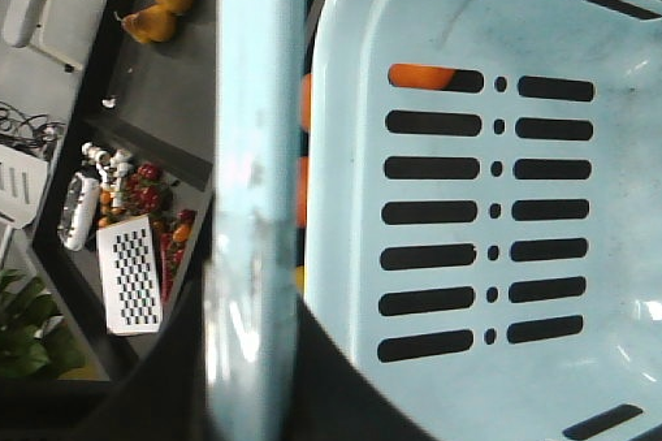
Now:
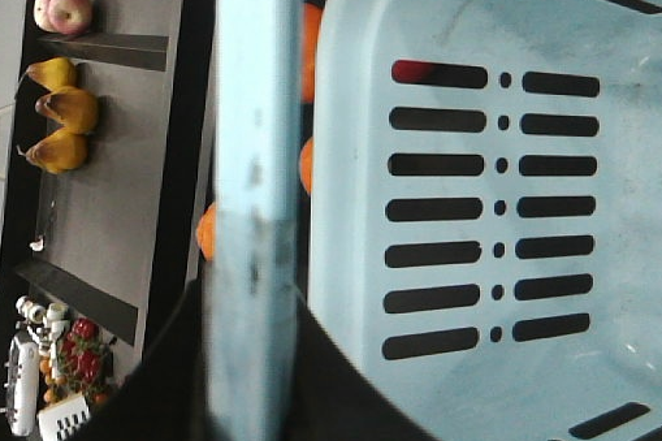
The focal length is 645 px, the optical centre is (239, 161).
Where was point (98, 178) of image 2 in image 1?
[182, 53]
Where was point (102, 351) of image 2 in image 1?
[162, 191]
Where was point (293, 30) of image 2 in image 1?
moved
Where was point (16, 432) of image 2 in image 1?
[69, 246]
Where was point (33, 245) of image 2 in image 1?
[105, 101]
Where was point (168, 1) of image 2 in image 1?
out of view
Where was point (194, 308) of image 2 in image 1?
on the gripper
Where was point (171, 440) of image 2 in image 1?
on the gripper
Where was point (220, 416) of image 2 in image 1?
moved
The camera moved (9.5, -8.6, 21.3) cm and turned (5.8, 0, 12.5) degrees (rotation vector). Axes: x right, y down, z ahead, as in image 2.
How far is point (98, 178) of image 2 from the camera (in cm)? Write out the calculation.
Match in image 1: (182, 53)
Lens distortion: small
Corrected for the turn = (182, 53) rotated by (-5.8, 0, -12.5) degrees = (168, 133)
Parallax in x = 168 − 98 = 70 px
Pixels from centre = 168 − 239 = -71 px
Depth = (focal length × move right − pixels from centre × move ahead) ÷ parallax = (645 × 9.5 − (-71) × 21.3) ÷ 70 = (6127.5 − (-1512.3)) ÷ 70 = 7639.8 ÷ 70 = 109.1 cm
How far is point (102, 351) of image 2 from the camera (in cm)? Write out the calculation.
Match in image 1: (162, 191)
Lens distortion: small
Corrected for the turn = (162, 191) rotated by (-5.8, 0, -12.5) degrees = (177, 273)
Parallax in y = 273 − 351 = -78 px
Pixels from centre = 273 − 161 = 112 px
Depth = (focal length × move down − pixels from centre × move ahead) ÷ parallax = (645 × (-8.6) − 112 × 21.3) ÷ (-78) = (-5547 − 2385.6) ÷ (-78) = -7932.6 ÷ (-78) = 101.7 cm
